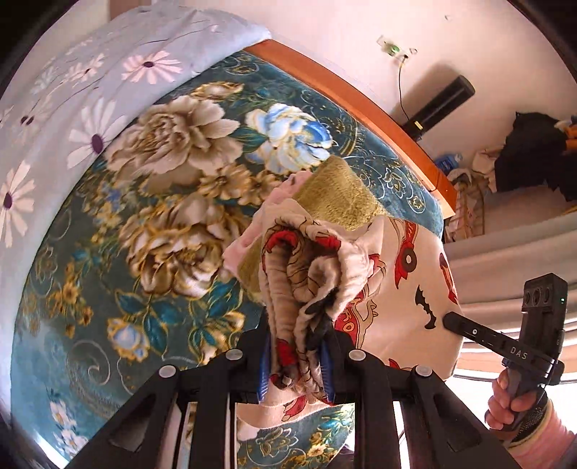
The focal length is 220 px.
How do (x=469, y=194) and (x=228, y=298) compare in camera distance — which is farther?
(x=469, y=194)

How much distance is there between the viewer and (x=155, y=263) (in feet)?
0.973

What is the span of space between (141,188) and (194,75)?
312 millimetres

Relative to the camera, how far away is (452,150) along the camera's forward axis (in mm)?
1206

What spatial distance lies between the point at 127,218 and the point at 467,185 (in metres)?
1.810

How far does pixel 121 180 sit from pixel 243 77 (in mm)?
381

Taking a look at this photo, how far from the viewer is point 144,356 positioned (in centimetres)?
26.1

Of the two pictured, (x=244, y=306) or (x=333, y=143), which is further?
(x=333, y=143)

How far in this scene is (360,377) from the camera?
0.065m

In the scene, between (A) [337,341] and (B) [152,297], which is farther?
(B) [152,297]

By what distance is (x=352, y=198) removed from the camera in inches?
11.05

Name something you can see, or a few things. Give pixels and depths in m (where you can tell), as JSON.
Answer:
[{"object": "blanket", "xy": [152, 202], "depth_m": 0.312}, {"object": "pillow", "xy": [83, 90]}]

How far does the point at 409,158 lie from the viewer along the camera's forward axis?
1.623 feet

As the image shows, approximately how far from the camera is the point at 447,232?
1.146m

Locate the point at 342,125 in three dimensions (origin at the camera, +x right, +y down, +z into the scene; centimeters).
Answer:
(12.5, -31.2, 47.3)

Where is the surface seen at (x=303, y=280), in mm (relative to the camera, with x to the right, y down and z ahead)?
(5, 12, 95)

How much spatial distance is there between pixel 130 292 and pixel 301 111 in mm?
503

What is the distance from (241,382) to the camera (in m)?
0.062
